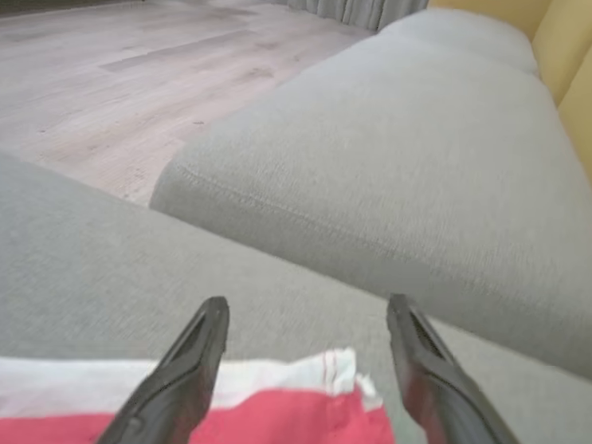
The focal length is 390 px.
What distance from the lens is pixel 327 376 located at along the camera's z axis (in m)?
0.193

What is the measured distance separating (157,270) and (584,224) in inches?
19.66

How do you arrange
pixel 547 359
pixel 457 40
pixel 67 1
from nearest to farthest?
1. pixel 547 359
2. pixel 457 40
3. pixel 67 1

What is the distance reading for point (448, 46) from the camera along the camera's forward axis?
3.846ft

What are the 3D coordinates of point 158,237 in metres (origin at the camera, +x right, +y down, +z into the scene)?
(-0.099, 0.012, 0.285)

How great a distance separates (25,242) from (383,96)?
0.572 metres

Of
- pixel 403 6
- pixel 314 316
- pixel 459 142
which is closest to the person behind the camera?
pixel 314 316

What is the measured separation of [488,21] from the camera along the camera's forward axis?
1903 millimetres

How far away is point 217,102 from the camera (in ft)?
5.060

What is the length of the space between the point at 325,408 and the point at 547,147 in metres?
0.669

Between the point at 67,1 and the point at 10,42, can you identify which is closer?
the point at 10,42

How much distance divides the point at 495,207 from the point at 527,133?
321 millimetres

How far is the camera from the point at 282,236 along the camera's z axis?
16.68 inches

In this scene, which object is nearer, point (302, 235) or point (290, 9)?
point (302, 235)

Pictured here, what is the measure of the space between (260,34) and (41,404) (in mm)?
2621

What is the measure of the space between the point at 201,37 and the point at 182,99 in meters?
0.876

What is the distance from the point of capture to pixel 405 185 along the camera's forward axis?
0.450m

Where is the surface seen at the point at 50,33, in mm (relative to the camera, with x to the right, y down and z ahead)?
(-1110, -846, 1883)

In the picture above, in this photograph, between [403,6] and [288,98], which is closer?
[288,98]

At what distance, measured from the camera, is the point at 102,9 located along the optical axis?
2.367 meters

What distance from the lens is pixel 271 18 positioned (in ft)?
9.623

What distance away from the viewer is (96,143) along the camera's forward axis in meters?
1.173

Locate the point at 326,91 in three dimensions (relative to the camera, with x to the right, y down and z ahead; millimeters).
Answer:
(48, -205, 654)
